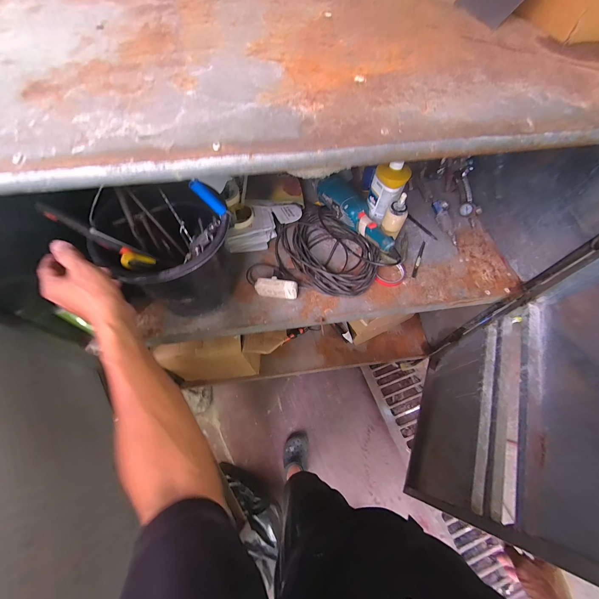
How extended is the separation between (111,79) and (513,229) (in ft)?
3.09

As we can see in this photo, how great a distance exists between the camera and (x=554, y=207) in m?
0.63

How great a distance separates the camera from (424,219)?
846 millimetres

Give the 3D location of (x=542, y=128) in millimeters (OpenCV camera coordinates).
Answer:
(258, -181, 276)

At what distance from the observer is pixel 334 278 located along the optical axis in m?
0.67

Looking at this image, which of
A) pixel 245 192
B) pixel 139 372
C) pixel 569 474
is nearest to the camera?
pixel 139 372

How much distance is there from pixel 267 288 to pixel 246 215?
0.836ft

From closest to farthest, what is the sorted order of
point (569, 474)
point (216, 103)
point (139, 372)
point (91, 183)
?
1. point (91, 183)
2. point (216, 103)
3. point (139, 372)
4. point (569, 474)

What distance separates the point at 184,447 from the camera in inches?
11.91

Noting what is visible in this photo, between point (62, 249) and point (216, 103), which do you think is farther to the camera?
point (62, 249)

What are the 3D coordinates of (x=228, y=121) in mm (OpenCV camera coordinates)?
(-72, -181, 265)

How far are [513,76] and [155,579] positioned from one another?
61.2cm

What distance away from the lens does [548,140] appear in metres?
0.28

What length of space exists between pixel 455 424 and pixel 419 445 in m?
0.21

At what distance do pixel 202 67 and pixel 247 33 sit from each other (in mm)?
126

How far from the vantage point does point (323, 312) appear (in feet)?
2.23

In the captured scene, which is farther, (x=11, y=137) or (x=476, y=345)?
(x=476, y=345)

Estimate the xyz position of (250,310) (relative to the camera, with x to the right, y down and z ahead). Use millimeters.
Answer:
(-130, 29, 682)

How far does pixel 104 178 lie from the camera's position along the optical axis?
0.24 metres

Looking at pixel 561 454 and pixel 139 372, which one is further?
pixel 561 454

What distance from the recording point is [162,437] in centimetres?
29.7

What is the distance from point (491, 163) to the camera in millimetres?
851

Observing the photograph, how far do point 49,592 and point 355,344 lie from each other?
1.05 meters
